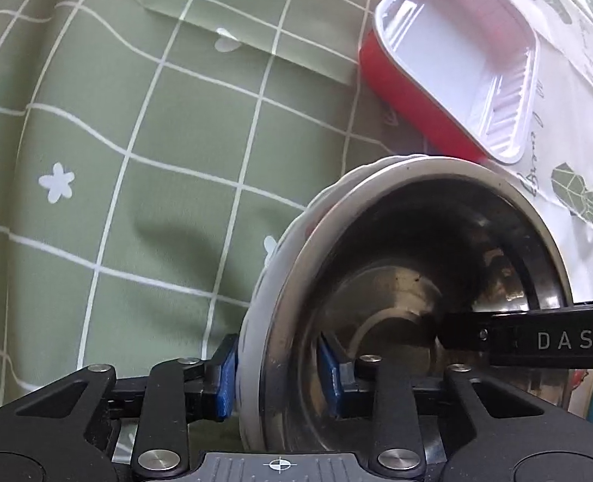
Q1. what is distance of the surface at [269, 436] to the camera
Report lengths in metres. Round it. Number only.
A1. 0.11

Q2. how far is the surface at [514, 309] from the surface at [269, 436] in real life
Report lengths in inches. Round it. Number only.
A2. 5

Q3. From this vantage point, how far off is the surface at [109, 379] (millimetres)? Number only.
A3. 85

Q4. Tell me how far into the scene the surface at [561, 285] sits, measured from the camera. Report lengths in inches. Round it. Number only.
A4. 6

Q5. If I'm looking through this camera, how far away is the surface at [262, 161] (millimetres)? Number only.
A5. 183

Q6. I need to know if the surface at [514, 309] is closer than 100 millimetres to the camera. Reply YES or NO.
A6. NO

